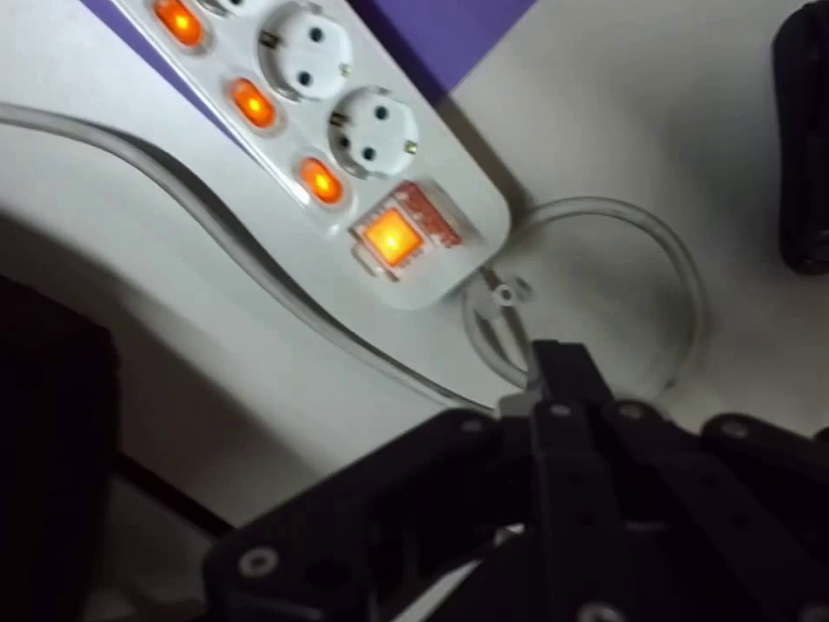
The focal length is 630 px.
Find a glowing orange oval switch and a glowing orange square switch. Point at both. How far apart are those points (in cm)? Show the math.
Glowing orange oval switch: pixel (320, 180), depth ≈ 28.0 cm
Glowing orange square switch: pixel (392, 238), depth ≈ 28.8 cm
Difference across the image ≈ 3.9 cm
Depth difference = 28.8 - 28.0 = 0.8 cm
Straight-line distance = √(difference across the image² + depth difference²) = √(3.9² + 0.8²) = 4.0 cm
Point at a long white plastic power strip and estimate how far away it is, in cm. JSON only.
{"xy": [301, 130], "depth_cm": 27.5}
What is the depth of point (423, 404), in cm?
35.7
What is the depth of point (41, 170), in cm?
31.1
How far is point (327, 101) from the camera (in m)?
0.273
